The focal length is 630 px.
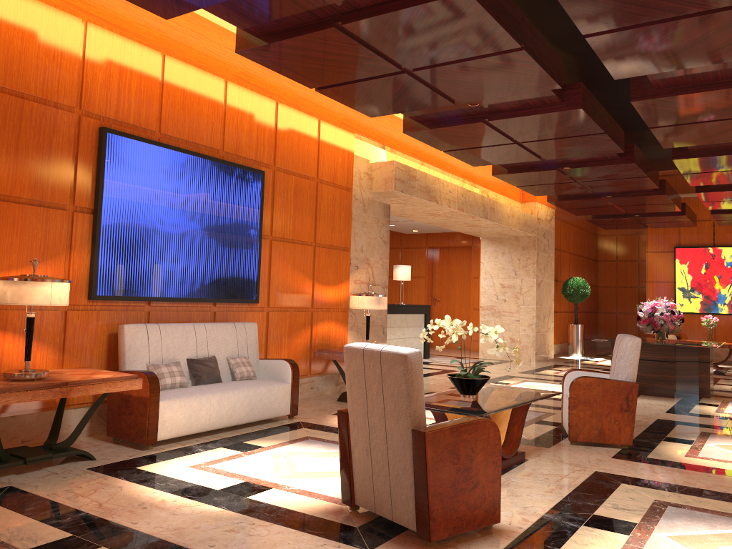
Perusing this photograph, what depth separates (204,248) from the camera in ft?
20.4

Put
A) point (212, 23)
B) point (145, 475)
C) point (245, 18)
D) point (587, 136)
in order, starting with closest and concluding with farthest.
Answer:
1. point (145, 475)
2. point (245, 18)
3. point (212, 23)
4. point (587, 136)

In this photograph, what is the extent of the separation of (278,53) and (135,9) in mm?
1435

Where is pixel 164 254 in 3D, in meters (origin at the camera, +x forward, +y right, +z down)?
(5.83, -1.85, 0.05)

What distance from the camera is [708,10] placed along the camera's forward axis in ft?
14.6

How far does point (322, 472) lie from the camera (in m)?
4.41

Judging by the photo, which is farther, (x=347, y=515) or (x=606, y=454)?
(x=606, y=454)

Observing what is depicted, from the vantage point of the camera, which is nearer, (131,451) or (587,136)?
(131,451)

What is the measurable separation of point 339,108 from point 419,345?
259 inches

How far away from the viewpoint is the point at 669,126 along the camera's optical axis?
721 centimetres

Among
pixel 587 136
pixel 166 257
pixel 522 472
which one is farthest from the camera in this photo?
pixel 587 136

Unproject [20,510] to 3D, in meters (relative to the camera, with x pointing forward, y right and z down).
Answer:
(3.45, -1.88, 1.42)

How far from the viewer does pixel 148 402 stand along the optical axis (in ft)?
15.9

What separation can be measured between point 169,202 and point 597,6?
12.9ft

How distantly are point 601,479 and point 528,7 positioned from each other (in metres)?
4.44

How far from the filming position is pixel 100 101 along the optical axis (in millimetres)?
5357

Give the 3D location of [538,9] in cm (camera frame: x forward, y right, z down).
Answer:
(636, 173, -240)

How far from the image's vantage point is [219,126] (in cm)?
649

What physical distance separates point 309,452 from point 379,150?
17.2 feet

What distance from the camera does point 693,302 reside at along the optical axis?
1627cm

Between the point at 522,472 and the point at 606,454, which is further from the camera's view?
the point at 606,454

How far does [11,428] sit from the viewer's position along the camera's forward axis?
474 cm

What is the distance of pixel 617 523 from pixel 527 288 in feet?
34.9
